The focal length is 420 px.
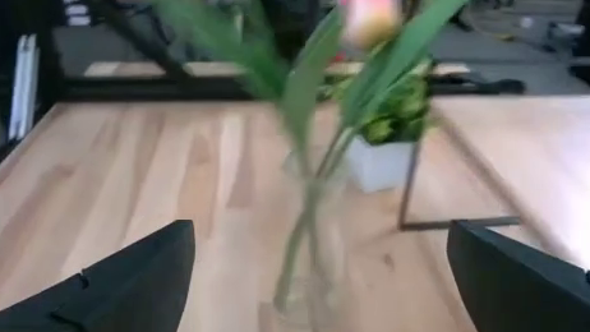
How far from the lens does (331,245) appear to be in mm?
411

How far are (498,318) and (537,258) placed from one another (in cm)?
1.5

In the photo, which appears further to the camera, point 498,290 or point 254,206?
point 254,206

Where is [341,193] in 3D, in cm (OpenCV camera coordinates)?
(5.4, 3.2, 48.3)

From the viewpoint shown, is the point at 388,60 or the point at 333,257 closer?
the point at 388,60

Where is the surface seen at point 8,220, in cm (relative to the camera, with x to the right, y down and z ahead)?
(-29.6, 5.6, 42.4)

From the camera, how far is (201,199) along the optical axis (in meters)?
0.46

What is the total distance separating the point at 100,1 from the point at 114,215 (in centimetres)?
34.7

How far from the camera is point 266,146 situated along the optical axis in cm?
56.4

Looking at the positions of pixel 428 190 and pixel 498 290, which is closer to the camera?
pixel 498 290

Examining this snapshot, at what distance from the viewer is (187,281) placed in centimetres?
9.9

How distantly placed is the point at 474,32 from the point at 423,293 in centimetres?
398.8

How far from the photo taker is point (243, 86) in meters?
0.68

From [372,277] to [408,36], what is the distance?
0.22m

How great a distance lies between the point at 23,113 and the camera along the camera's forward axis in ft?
1.89

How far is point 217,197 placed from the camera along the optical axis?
0.47 m

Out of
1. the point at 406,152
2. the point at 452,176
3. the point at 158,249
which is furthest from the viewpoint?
the point at 452,176

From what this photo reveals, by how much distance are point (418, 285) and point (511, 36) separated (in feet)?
12.97

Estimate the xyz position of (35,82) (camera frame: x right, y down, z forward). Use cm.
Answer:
(-37.6, -12.1, 59.6)

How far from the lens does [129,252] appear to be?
83 mm

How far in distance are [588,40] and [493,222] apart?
3217mm

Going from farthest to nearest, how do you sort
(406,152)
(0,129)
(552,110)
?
(0,129)
(406,152)
(552,110)

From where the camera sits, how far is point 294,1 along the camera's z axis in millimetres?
433
